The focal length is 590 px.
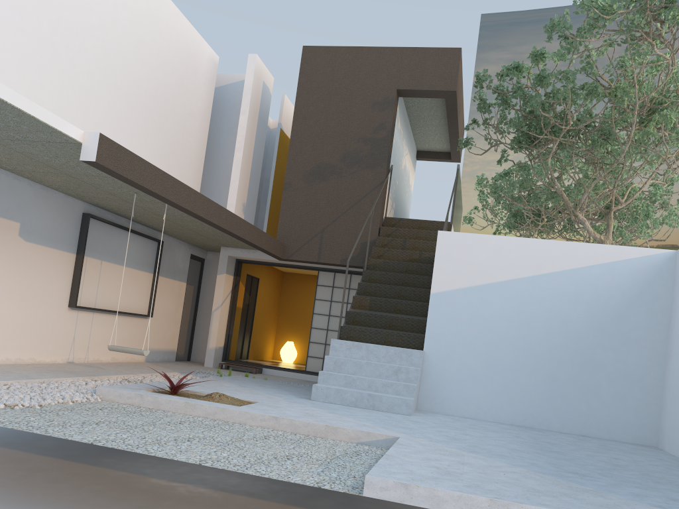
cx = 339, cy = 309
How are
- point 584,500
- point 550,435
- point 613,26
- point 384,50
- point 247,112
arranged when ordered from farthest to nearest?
point 613,26 → point 247,112 → point 384,50 → point 550,435 → point 584,500

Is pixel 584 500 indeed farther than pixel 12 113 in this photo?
No

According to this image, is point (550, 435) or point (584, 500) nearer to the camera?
point (584, 500)

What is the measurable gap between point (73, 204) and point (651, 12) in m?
7.56

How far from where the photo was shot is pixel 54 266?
24.5 ft

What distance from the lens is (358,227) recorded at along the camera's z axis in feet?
32.0

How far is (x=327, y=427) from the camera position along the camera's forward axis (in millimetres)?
4986

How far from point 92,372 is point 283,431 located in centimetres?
330

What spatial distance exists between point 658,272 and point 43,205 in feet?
24.1

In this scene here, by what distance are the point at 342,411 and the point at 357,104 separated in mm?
5989

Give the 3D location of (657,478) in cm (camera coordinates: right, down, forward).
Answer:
(242, 128, 446)

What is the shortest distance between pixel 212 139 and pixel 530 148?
20.2ft

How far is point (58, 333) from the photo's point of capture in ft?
25.2

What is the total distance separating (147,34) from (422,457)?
7844 mm

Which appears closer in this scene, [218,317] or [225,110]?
[218,317]

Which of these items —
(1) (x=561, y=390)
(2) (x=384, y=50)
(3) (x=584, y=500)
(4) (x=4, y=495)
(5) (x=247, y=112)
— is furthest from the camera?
(5) (x=247, y=112)

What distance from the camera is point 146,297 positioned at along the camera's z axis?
9.59 m

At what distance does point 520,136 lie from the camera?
888 centimetres

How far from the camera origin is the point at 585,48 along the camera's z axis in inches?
318

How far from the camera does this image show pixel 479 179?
15161mm

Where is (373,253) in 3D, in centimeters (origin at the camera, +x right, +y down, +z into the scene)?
(54, -88, 918)

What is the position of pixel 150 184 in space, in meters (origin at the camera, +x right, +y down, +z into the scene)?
(-1.90, -1.26, 5.90)

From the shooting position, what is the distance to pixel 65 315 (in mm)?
7775
